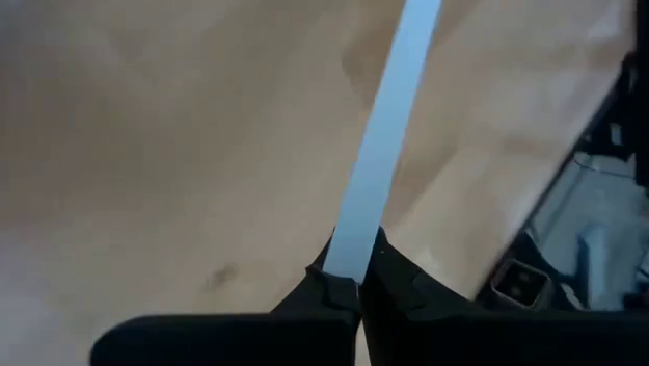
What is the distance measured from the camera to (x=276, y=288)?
20.2 cm

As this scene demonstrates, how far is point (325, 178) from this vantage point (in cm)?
21.0

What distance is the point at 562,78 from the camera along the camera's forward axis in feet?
1.206

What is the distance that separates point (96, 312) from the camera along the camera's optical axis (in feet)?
0.497

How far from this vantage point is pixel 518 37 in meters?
0.302

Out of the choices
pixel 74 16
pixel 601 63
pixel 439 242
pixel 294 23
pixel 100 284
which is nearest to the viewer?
pixel 74 16

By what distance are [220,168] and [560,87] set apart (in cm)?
38.4

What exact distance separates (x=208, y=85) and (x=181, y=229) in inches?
2.79

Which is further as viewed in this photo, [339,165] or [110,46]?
[339,165]

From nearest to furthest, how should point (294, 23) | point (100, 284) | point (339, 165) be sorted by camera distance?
point (100, 284) → point (294, 23) → point (339, 165)

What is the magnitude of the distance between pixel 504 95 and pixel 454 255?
155 millimetres

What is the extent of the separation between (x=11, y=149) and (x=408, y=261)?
0.147 metres

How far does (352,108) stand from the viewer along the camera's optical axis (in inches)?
8.32

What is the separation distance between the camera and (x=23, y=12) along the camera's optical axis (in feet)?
0.394

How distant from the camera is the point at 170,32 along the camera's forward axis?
14.7 centimetres

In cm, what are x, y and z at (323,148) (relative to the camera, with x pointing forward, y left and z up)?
(20.5, 0.1, 2.1)

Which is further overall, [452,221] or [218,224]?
[452,221]

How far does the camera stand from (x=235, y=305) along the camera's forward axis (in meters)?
0.189

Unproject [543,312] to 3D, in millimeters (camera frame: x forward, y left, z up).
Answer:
(37, -24, -14)

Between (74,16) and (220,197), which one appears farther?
(220,197)

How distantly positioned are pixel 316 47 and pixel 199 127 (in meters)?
0.079

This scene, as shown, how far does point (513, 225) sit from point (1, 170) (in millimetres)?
416

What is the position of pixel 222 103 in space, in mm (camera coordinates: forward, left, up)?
(166, 50, 39)
